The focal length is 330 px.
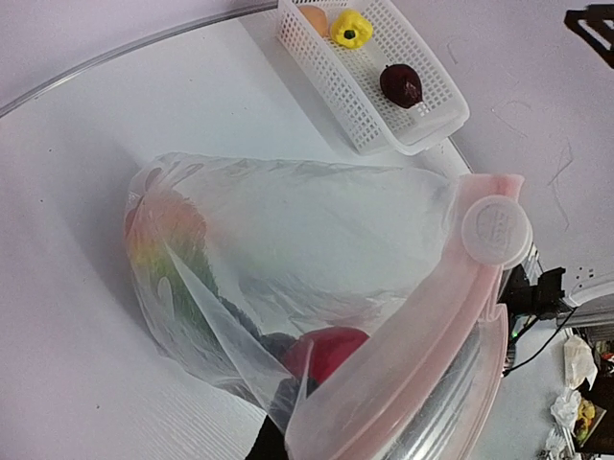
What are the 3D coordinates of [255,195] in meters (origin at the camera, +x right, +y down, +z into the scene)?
(-0.055, -0.038, 0.418)

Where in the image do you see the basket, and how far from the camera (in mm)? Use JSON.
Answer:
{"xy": [336, 91], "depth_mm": 441}

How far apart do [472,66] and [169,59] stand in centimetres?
56.4

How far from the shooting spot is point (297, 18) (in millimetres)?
413

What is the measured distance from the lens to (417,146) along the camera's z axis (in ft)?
1.40

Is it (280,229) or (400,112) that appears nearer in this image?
(280,229)

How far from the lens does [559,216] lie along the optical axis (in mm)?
565

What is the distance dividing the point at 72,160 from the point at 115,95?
10.8cm

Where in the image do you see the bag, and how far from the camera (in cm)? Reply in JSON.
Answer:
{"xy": [289, 231], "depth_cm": 42.2}

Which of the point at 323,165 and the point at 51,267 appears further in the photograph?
the point at 323,165

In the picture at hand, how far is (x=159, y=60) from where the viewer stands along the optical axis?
1.332 ft

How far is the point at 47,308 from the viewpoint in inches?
10.84

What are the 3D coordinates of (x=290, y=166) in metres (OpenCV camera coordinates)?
(-0.011, -0.081, 0.447)

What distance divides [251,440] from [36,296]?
299 millimetres

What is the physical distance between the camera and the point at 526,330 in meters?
0.55

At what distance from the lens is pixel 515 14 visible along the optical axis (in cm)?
41.9

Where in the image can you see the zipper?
(422, 350)

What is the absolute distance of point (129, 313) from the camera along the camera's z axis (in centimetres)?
31.6

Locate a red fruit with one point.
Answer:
(326, 350)

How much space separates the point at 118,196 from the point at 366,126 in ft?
1.09
